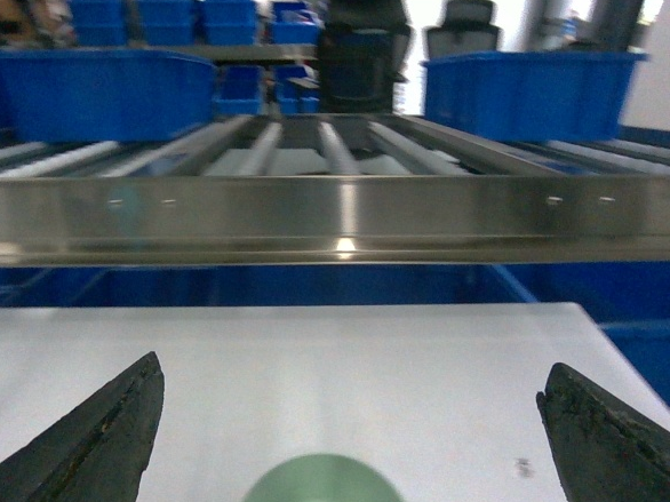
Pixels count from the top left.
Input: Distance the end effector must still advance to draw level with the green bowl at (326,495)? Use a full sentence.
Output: Depth-wise, along the approach, the green bowl at (326,495) lies in front of the fingers by 14.1 cm.
